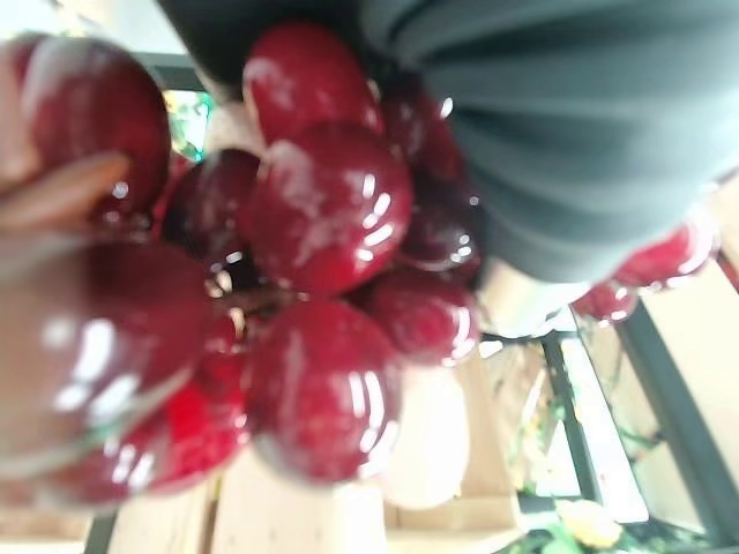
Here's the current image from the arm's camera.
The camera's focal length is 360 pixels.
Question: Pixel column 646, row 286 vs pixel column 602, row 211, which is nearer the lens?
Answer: pixel column 602, row 211

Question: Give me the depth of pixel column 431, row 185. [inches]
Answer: 3.2 inches

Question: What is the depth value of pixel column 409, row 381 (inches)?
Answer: 3.3 inches

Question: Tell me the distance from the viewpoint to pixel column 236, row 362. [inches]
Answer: 2.7 inches

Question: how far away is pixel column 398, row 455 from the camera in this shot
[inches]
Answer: 3.4 inches

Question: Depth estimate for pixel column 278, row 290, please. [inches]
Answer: 2.9 inches

